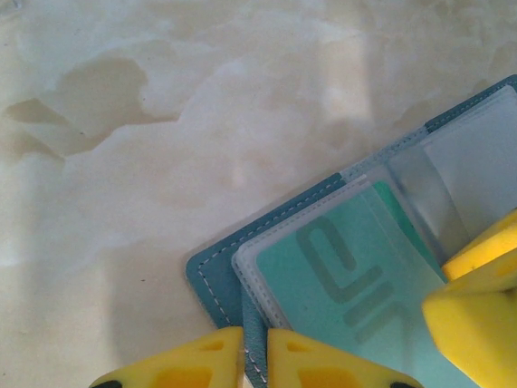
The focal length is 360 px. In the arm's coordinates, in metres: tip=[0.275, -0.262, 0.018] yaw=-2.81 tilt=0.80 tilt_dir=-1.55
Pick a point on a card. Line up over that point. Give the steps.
Card: at (331, 277)
Going straight down, the gripper lands at: (255, 346)
Gap right in the image ≈ 0.021 m
Gap up in the image ≈ 0.017 m
Image right, in the arm's axes = (cos(yaw), sin(yaw)) = (cos(-2.81), sin(-2.81)) = (-0.946, -0.326)
Image up, in the arm's axes = (-sin(yaw), cos(yaw)) = (0.326, -0.946)
Move = gap right × image right + gap up × image up = 0.021 × (-0.946, -0.326) + 0.017 × (0.326, -0.946) = (-0.014, -0.023) m
New position = tip + move = (0.275, -0.262) + (-0.014, -0.023) = (0.261, -0.285) m
Length of the move = √((-0.014)² + (-0.023)²) = 0.027 m
Lined up already (within 0.02 m)? 0.027 ≥ 0.02, so no
